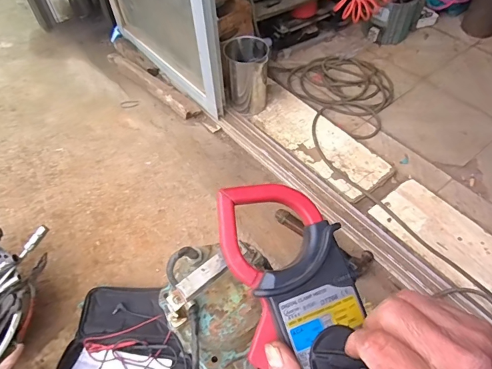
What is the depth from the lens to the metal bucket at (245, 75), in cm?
127.7
